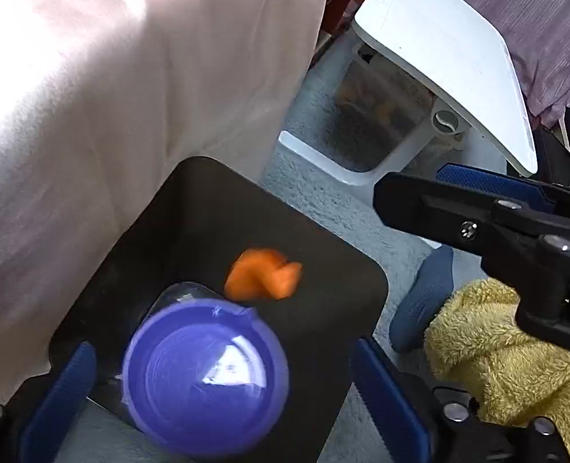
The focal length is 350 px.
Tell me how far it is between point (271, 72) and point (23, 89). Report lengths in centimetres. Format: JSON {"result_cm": 19.5}
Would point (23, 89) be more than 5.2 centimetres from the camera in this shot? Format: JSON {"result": true}
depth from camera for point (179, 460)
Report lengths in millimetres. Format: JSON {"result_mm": 355}
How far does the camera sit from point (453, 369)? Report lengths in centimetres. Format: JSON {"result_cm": 36.3}
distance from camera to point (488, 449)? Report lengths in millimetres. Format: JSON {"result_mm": 59}
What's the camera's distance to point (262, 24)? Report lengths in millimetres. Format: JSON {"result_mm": 180}
